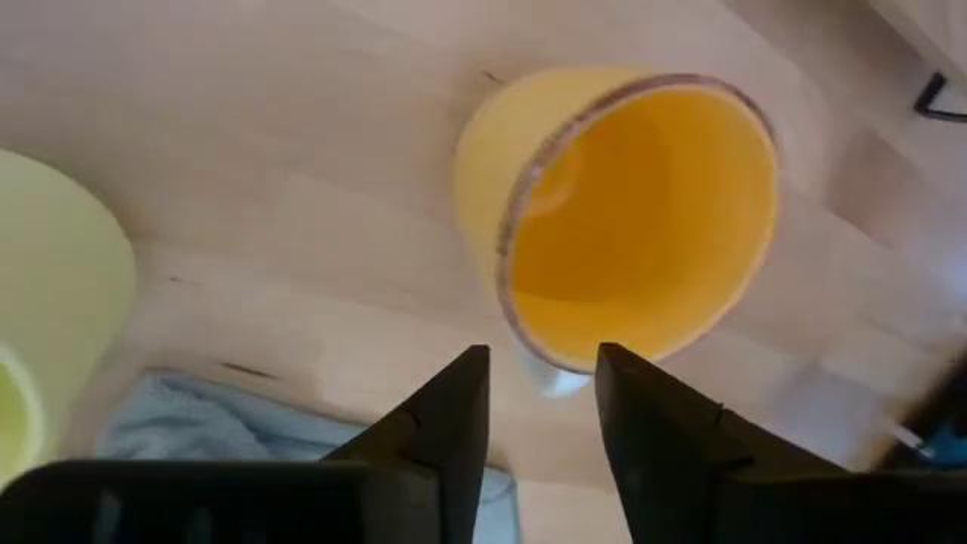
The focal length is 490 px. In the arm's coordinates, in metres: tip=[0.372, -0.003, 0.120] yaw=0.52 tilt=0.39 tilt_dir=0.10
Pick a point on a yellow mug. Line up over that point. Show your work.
Yellow mug: at (620, 163)
Where the gripper would land: (416, 199)
Gap right in the image: about 0.078 m
Gap up in the image: about 0.015 m
Image right, in the arm's axes = (cos(yaw), sin(yaw)) = (cos(0.52), sin(0.52)) = (0.868, 0.497)
Image up, in the arm's axes = (-sin(yaw), cos(yaw)) = (-0.497, 0.868)
Move = gap right * image right + gap up * image up = 0.078 * (0.868, 0.497) + 0.015 * (-0.497, 0.868) = (0.060, 0.052) m
Target = tip + move = (0.372, -0.003) + (0.060, 0.052) = (0.432, 0.049) m
Length of the move = sqrt(0.060^2 + 0.052^2) = 0.079 m
Lined up before moving (within 0.02 m)? 0.079 >= 0.02, so no
